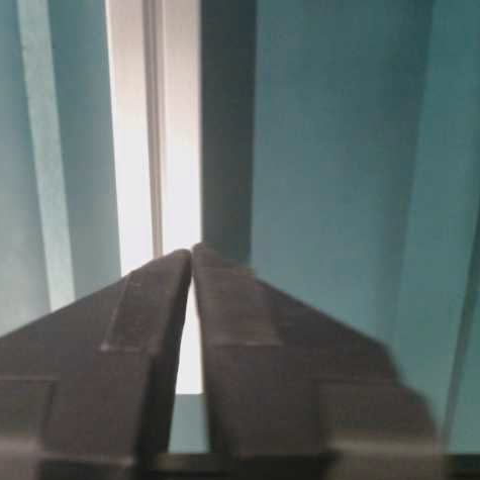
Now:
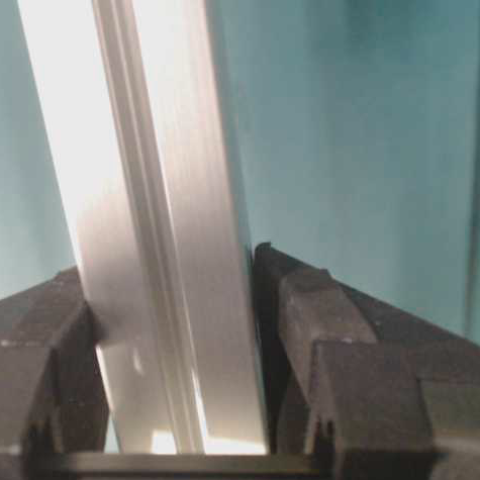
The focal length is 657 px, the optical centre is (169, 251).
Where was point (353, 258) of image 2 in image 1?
hidden
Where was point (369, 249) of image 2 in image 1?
hidden
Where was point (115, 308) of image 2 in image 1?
moved
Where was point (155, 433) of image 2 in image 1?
out of view
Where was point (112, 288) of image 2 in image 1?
moved
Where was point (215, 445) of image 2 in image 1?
out of view
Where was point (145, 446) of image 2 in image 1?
out of view
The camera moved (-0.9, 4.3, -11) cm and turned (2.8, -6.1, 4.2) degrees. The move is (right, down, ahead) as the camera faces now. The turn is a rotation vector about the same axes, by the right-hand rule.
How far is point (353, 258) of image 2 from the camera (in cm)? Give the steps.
Match in image 1: hidden, so can't triangulate
Depth by eye ≈ 38.0 cm
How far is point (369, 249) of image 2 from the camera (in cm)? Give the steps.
Match in image 1: hidden, so can't triangulate
Depth by eye ≈ 37.8 cm
